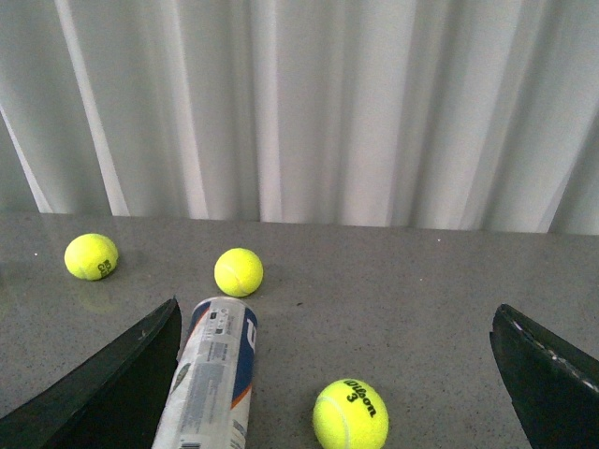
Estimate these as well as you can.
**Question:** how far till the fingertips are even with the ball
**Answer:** Around 11.4 cm

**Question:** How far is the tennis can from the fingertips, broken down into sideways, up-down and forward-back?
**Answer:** Left by 8.0 cm; down by 19.6 cm; forward by 12.8 cm

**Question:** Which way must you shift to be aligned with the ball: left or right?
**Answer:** Right

